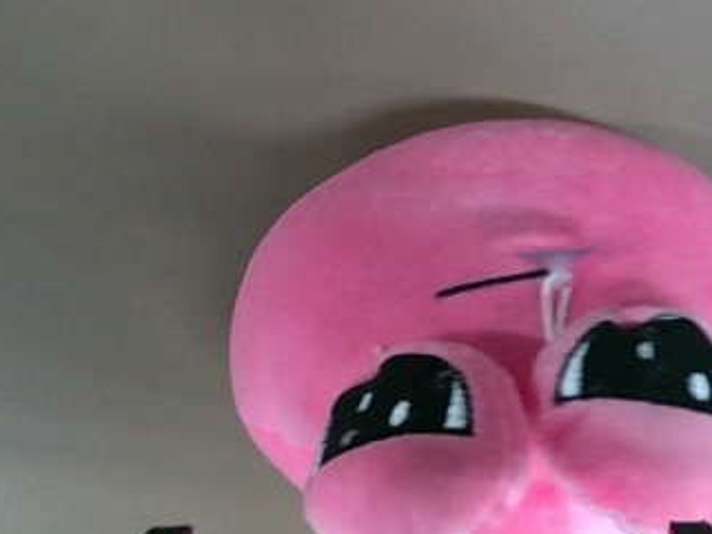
**What's the z-distance of the surface at [245, 43] from the camera? In cm, please. A rough figure will do. Digits only.**
34

**Depth to the surface at [324, 315], please. In cm, please. A rough figure will do. Digits only.**
26

**what is distance between the surface at [69, 309] and the surface at [207, 284]
In cm, please. A rough figure will do. Digits only.**
6

**Distance, the surface at [245, 43] to the surface at [324, 315]? In cm, please. A rough figure will do. Digits only.**
13

**Say how far the surface at [220, 34] is from the surface at [384, 138]. In cm, please. A rough figure will do. Digits only.**
7

**Give me the range from the camera to the surface at [384, 138]. In cm, please. A rough figure will do. Digits only.**
35

**quick q: the surface at [69, 309] under 30 centimeters from the cam? Reply YES or NO.**
NO

**What's the distance to the surface at [690, 388] from the camera position? In cm, please. A rough figure will do. Digits only.**
19

